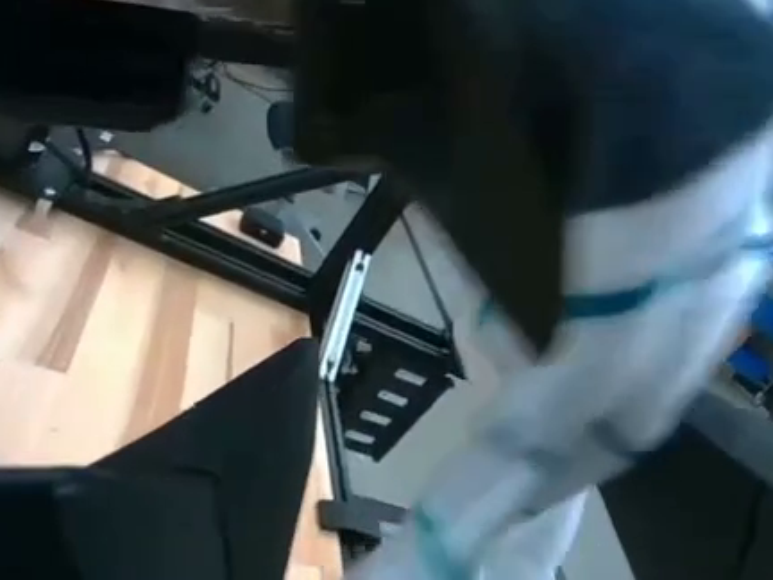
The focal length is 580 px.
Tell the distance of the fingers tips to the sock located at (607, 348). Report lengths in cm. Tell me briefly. The distance from the fingertips to the sock located at (607, 348) is 4.3 cm.
